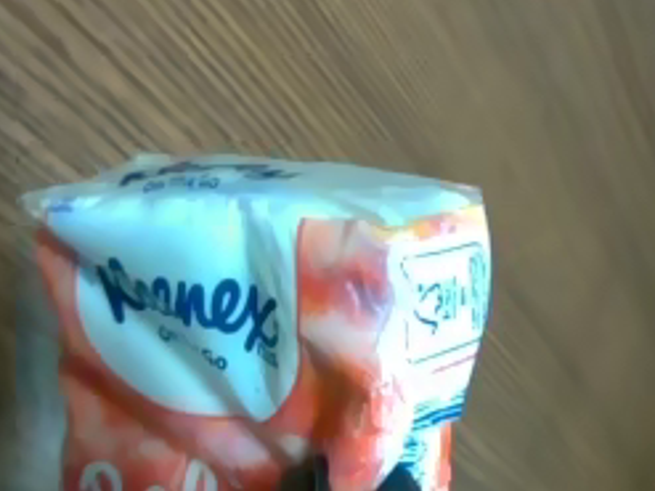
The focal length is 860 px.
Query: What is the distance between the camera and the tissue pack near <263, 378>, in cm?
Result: That's 9.2cm.
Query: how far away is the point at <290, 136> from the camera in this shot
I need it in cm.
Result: Roughly 18.4cm from the viewpoint.
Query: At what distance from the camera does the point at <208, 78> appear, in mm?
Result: Depth: 165mm.
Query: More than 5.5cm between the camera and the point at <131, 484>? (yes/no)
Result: Yes
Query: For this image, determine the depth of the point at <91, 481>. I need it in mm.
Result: Maybe 109mm.
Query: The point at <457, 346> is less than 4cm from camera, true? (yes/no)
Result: No
